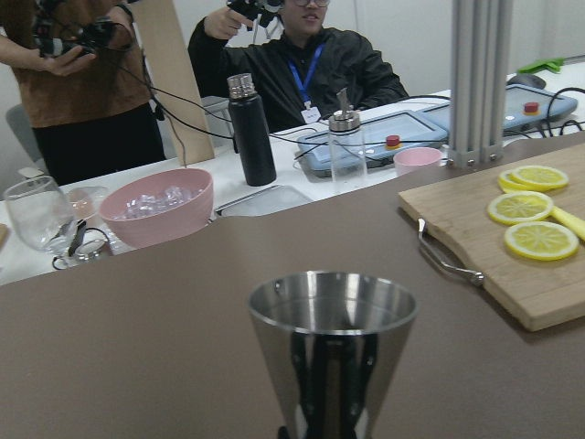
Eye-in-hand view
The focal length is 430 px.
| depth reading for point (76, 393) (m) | 0.354 |
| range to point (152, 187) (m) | 0.809 |
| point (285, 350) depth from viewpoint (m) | 0.108 |
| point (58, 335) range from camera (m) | 0.426 |
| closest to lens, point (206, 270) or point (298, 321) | point (298, 321) |
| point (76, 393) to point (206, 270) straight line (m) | 0.174 |
